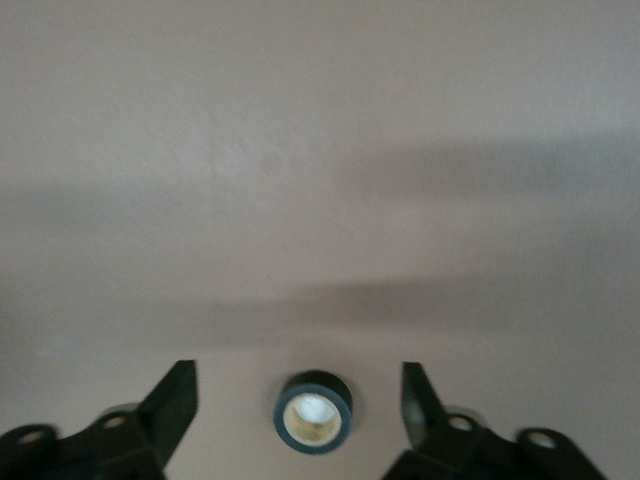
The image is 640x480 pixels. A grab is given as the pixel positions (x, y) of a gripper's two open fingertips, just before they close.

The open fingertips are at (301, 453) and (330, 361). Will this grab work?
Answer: Yes

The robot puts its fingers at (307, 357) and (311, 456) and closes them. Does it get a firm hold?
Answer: Yes

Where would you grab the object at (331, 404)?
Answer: [[263, 397], [366, 419]]

